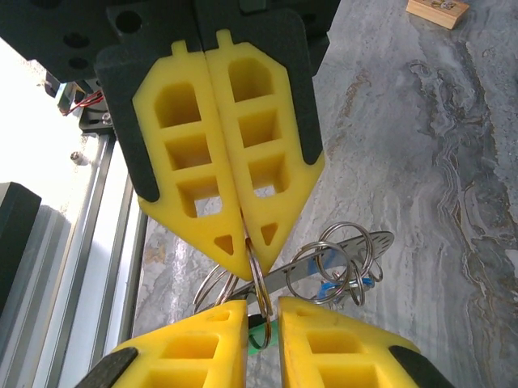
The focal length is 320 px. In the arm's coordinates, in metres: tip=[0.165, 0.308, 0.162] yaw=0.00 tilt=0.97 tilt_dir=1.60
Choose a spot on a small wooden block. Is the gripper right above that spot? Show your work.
Small wooden block: at (445, 12)
Going straight down, the gripper lands at: (263, 313)
Gap right in the image ≈ 0.206 m
Gap up in the image ≈ 0.335 m
Image right, in the arm's axes = (cos(yaw), sin(yaw)) = (cos(0.00), sin(0.00)) = (1.000, 0.000)
Image up, in the arm's axes = (-sin(yaw), cos(yaw)) = (0.000, 1.000)
Move = gap right × image right + gap up × image up = 0.206 × (1.000, 0.000) + 0.335 × (0.000, 1.000) = (0.206, 0.335) m
Target = tip + move = (0.165, 0.308) + (0.206, 0.335) = (0.371, 0.643) m
Length of the move = √(0.206² + 0.335²) = 0.393 m
Lined up (within 0.02 m)? 0.393 ≥ 0.02, so no
